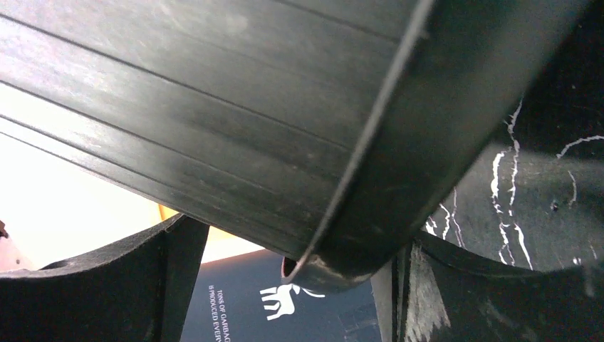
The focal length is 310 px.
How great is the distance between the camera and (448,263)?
2.92 inches

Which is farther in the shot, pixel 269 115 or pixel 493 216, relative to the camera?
pixel 493 216

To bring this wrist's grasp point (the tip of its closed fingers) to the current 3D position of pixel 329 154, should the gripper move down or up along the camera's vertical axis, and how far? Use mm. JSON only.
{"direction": "up", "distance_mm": 21}

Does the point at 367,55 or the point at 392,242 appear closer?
the point at 367,55

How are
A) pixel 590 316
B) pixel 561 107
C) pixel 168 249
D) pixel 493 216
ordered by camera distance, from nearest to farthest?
pixel 590 316 → pixel 168 249 → pixel 561 107 → pixel 493 216

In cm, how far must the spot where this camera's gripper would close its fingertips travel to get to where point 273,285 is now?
14.1

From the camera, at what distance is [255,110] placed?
6.3 centimetres

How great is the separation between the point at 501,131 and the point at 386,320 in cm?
12.2

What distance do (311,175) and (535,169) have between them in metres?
0.141

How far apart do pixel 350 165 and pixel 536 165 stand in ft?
0.450

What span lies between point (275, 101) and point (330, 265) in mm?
53

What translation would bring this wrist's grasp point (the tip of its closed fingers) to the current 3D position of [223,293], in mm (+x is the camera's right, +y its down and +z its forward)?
(-58, 82, 107)

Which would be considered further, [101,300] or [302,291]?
[302,291]

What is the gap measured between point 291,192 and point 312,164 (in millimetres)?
11

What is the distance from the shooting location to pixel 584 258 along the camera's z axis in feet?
0.457

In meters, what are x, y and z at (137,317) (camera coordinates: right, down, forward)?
(-0.044, 0.038, 0.082)

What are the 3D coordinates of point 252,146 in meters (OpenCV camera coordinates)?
(-0.011, -0.006, 0.069)

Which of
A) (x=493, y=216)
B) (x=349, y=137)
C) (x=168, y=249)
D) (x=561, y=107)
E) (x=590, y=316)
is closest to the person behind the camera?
(x=590, y=316)

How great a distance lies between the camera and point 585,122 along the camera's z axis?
0.130 metres

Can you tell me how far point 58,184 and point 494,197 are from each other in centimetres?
95.5

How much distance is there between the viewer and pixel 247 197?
8.1cm

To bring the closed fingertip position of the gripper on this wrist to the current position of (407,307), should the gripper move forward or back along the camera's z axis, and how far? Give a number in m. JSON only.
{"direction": "back", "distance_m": 0.057}

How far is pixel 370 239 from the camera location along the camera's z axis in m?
0.079

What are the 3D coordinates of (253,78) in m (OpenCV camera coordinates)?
(-0.009, -0.018, 0.059)

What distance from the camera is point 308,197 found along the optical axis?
7.5cm

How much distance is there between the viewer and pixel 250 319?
0.797 ft

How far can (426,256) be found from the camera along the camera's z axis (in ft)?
0.264
